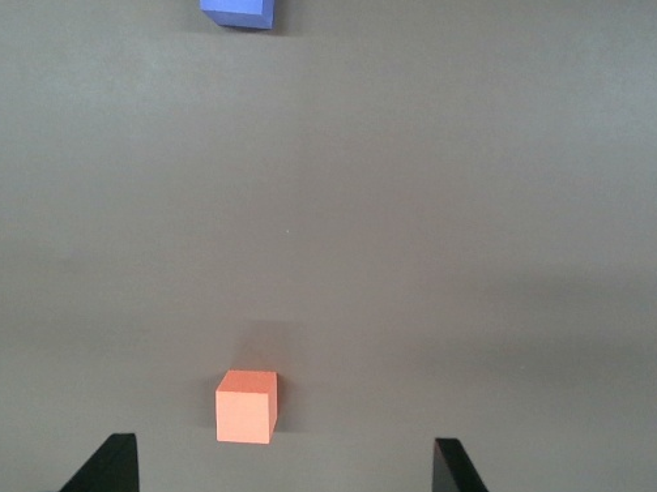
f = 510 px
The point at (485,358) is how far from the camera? 60.1 cm
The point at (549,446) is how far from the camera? 62.0 cm
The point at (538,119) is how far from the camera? 54.7 cm
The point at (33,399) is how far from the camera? 63.8 cm
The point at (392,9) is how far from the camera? 53.2 cm
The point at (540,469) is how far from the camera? 62.6 cm
